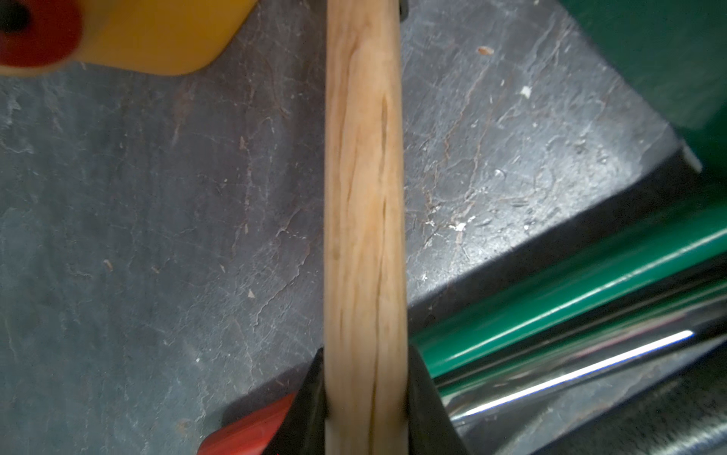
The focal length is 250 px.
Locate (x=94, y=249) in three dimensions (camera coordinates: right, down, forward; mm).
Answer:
(-193, 18, 180)

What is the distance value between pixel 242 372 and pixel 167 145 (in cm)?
15.3

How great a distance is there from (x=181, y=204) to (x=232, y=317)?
0.077 meters

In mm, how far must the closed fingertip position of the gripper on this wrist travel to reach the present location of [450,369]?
63

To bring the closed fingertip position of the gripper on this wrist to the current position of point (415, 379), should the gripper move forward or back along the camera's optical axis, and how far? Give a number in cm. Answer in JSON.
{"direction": "back", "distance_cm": 1.9}

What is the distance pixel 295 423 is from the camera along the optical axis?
6.3 centimetres

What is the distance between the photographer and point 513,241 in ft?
0.433

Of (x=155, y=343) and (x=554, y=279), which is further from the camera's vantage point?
(x=155, y=343)

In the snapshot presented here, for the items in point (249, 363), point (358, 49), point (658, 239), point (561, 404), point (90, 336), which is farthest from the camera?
point (90, 336)

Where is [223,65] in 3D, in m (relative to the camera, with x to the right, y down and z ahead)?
(-0.075, -0.077, 0.133)

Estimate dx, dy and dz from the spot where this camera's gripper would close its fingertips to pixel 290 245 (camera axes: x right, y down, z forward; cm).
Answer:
(-4.6, -3.7, 5.9)

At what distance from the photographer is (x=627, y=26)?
0.339 feet

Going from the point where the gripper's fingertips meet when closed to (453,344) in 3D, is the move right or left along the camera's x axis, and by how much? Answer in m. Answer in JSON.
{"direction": "right", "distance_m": 0.045}

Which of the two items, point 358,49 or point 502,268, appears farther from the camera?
point 502,268

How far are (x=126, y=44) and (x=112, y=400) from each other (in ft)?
0.922

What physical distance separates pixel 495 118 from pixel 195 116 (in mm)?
159

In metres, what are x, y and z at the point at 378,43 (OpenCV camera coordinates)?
(0.004, -0.053, 0.080)

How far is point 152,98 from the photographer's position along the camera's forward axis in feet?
0.474

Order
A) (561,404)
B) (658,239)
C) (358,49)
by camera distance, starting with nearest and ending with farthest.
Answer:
1. (358,49)
2. (658,239)
3. (561,404)

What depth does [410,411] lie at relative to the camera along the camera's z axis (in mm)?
70

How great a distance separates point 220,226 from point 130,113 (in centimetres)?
7.9

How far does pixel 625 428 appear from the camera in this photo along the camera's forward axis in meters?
0.108

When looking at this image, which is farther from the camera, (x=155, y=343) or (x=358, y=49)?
(x=155, y=343)

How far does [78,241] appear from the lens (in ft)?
0.592

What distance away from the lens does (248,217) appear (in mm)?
154

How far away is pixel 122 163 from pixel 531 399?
0.872ft

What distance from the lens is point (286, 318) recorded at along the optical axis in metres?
0.168
